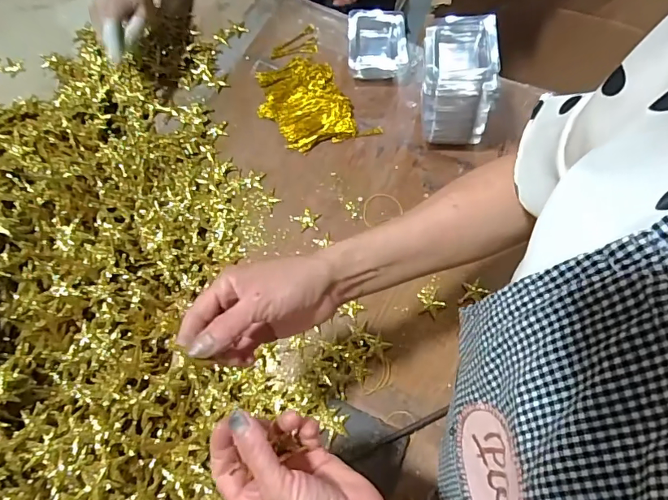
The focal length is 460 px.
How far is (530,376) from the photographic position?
0.731 ft

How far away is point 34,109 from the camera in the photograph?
64.6 centimetres

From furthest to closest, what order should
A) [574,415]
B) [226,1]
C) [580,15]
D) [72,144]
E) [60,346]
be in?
1. [580,15]
2. [226,1]
3. [72,144]
4. [60,346]
5. [574,415]

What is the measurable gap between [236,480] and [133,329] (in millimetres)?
243

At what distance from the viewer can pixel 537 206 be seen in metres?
0.330

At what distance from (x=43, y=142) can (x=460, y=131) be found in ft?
1.768

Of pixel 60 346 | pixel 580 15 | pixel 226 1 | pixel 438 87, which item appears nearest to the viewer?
pixel 60 346

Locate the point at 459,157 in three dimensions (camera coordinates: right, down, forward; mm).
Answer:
(175, -130, 638)

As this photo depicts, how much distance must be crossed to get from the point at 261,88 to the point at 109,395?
1.534 ft

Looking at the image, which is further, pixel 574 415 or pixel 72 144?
pixel 72 144

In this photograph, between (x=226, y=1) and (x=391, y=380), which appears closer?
(x=391, y=380)

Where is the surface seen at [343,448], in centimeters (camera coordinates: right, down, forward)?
(1.0, 21.6, 50.0)

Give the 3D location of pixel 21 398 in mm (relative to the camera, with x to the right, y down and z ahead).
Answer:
(-284, 135, 418)

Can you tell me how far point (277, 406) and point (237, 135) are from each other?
375 mm

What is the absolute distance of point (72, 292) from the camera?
1.553 ft

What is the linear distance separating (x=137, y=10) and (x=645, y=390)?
689 mm

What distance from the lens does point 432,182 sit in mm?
624

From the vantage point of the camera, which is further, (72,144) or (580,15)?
(580,15)

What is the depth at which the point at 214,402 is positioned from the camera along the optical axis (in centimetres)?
50.7

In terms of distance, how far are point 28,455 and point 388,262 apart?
1.131ft

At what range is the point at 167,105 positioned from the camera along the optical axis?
66.9 cm

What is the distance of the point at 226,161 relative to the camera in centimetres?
64.0

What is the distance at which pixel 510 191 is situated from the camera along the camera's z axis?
1.235 feet
